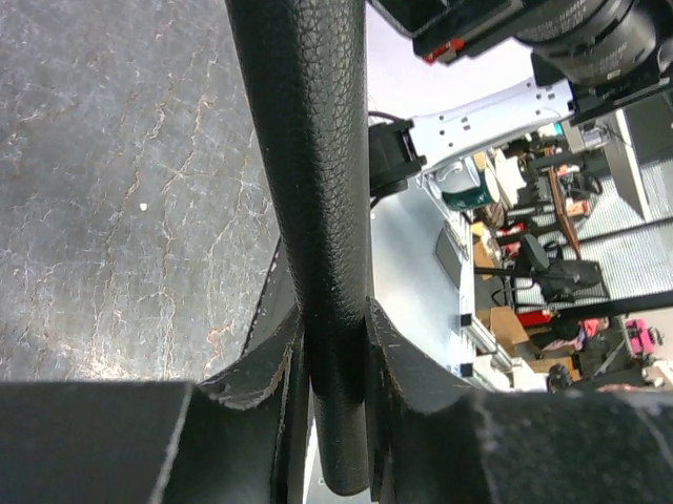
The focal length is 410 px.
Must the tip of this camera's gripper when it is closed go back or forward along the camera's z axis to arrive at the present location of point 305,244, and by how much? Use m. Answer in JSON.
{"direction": "back", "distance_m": 0.054}

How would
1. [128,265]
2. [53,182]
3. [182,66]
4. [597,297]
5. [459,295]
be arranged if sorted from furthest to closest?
[597,297] → [459,295] → [182,66] → [128,265] → [53,182]

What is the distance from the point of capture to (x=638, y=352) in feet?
12.93

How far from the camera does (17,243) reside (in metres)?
0.28

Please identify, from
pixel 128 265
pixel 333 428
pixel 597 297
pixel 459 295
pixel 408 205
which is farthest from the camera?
pixel 597 297

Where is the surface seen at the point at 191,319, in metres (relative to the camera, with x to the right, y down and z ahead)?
(-0.137, 0.060, 0.375)

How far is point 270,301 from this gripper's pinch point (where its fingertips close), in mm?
320

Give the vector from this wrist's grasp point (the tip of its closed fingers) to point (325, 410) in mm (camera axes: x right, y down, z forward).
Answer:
(-4, 32, -15)

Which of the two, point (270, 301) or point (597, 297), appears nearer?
point (270, 301)

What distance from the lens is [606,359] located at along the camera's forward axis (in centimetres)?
428.6

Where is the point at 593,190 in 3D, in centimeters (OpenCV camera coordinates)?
(224.1, -56.3, 364.8)

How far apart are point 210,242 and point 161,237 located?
0.05 metres

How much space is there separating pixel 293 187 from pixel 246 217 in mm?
390

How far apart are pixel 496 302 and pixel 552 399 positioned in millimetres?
4212

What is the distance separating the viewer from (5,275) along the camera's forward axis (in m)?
0.27

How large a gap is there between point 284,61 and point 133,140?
1.175 ft

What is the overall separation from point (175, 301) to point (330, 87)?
33.3 cm

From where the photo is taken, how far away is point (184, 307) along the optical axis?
37.2 centimetres

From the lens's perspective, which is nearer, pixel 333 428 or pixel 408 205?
pixel 333 428

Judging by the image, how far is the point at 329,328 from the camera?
0.11m

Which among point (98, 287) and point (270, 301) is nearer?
point (98, 287)

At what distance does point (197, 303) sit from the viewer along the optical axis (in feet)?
1.26

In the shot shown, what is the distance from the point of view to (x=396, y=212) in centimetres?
77.3

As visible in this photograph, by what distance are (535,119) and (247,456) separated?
0.53 metres

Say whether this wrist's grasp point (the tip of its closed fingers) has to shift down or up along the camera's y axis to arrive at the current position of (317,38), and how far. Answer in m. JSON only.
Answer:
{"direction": "up", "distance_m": 0.056}

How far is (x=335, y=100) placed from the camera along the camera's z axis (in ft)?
0.26

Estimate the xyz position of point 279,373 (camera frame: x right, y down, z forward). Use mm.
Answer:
(-13, 24, 81)
